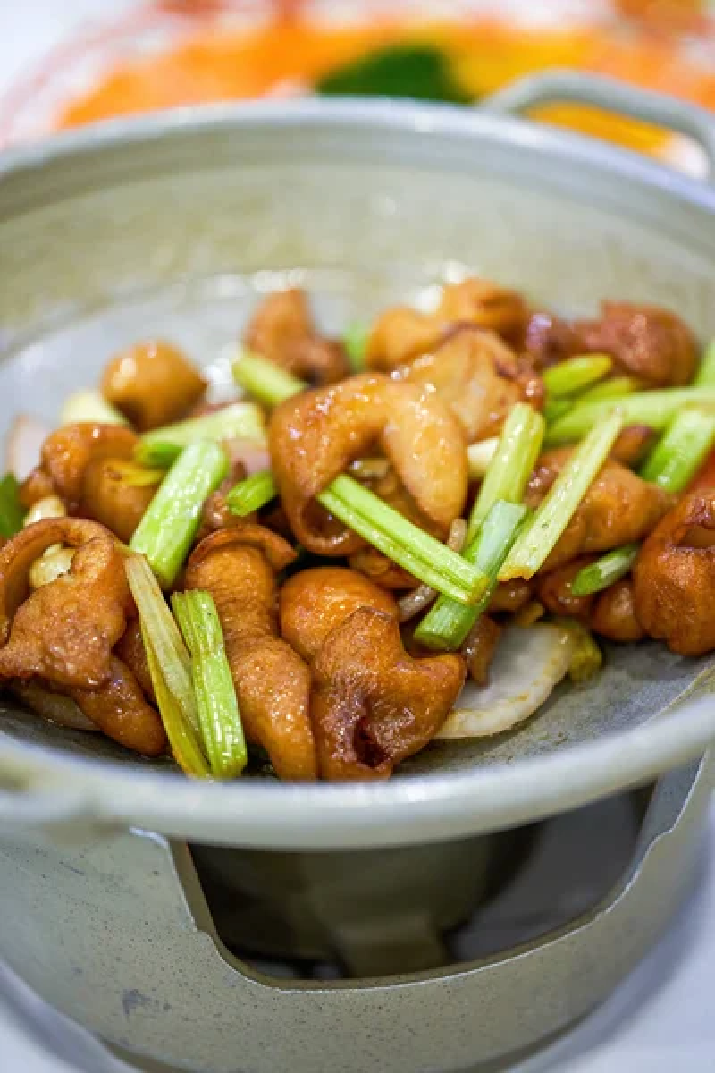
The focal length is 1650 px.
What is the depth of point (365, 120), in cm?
51.5
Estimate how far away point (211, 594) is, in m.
0.376
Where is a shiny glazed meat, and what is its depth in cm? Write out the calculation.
Position in the image: (260, 642)
Opposite edges: (227, 530), (297, 778)
Size in pixels = √((297 - 227)² + (778 - 530)²) = 258 px
Physical size ≈ 5.8 cm
Distance from the camera = focal length · physical size / size in pixels = 1650 · 5.8 / 258 = 37.1 cm
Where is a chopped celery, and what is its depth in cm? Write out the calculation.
Position in the image: (163, 637)
Opposite edges: (133, 555), (197, 734)
Size in pixels = √((197 - 133)² + (734 - 555)²) = 190 px
Physical size ≈ 4.2 cm
Distance from the camera = focal length · physical size / size in pixels = 1650 · 4.2 / 190 = 36.5 cm
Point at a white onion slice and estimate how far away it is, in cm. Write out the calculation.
Position in the image: (512, 682)
Opposite edges: (438, 737), (565, 630)
Size in pixels = √((565 - 438)² + (737 - 630)²) = 166 px
Physical size ≈ 4.0 cm
Distance from the camera = focal length · physical size / size in pixels = 1650 · 4.0 / 166 = 39.8 cm
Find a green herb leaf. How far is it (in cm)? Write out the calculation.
Position in the image: (397, 76)
Opposite edges: (319, 81), (453, 76)
Size in pixels = √((453 - 319)² + (81 - 76)²) = 134 px
Physical size ≈ 6.0 cm
Distance from the camera = focal length · physical size / size in pixels = 1650 · 6.0 / 134 = 73.9 cm
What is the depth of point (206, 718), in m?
0.353
